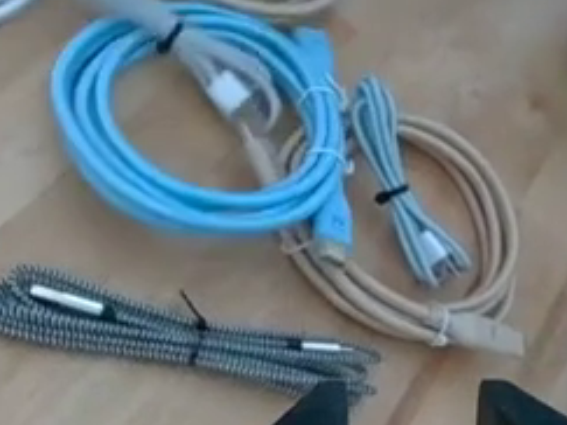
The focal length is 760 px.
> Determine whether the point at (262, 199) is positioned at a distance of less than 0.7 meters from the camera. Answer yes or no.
yes
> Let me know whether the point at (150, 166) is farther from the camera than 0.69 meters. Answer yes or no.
no
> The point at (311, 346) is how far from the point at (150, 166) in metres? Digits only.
0.10
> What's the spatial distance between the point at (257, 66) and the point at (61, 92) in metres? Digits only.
0.10
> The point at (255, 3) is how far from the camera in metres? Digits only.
0.42
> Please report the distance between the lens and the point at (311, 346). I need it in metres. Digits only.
0.33
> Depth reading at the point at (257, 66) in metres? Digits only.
0.38
